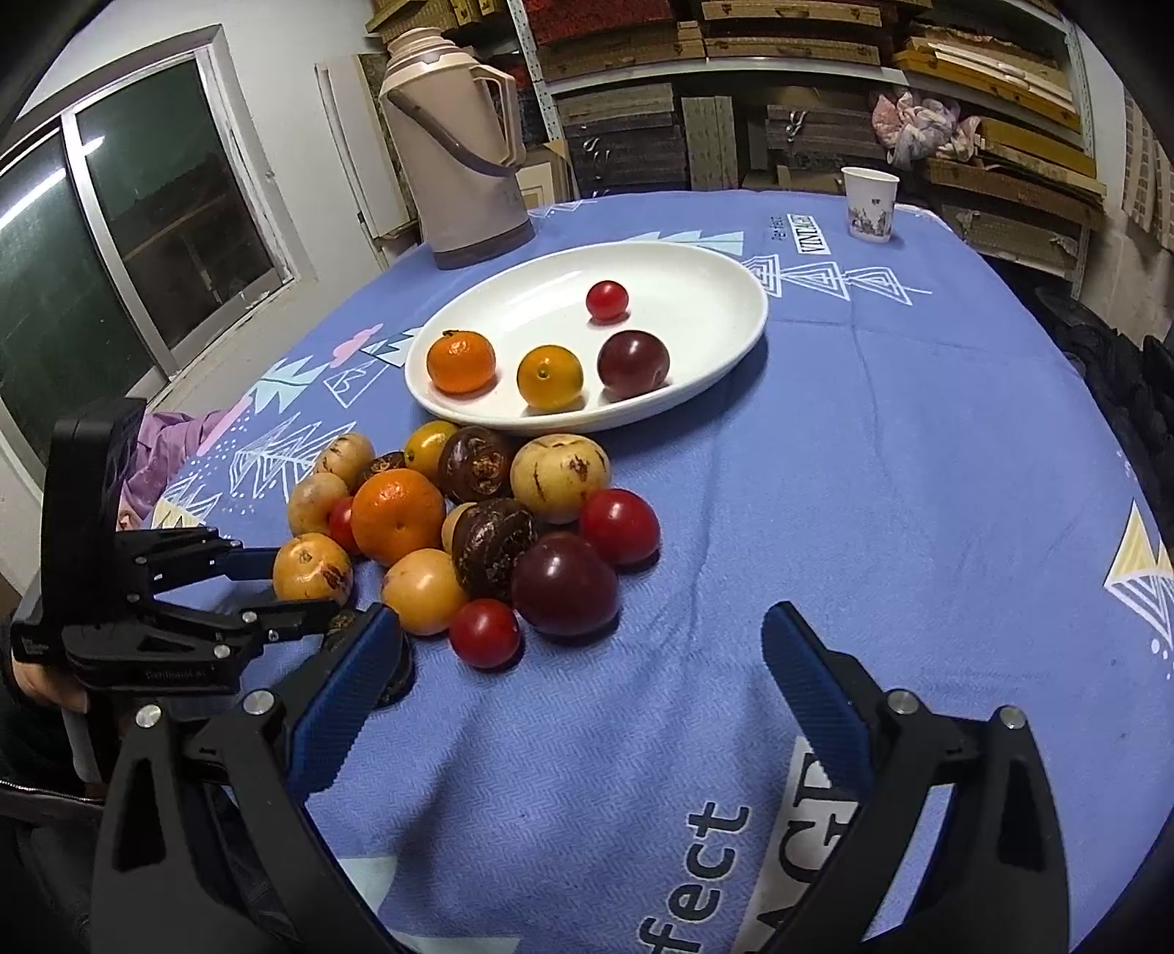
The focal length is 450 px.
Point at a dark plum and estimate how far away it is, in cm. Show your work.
Position in the image: (563, 583)
Endpoints: (528, 550), (603, 631)
Size in the image = √((603 − 528)² + (631 − 550)²) = 110 px
Real size ≈ 4.0 cm
Distance from the camera = focal length × real size ÷ size in the image = 450 × 4.0 ÷ 110 = 16.4 cm
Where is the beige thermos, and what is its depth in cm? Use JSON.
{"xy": [459, 154], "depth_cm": 44.0}
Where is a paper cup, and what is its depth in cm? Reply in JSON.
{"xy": [869, 202], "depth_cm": 35.4}
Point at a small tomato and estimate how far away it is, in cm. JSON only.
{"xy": [483, 634], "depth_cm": 15.7}
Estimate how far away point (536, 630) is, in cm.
17.5
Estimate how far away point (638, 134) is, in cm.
111.9
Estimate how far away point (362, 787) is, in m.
0.133
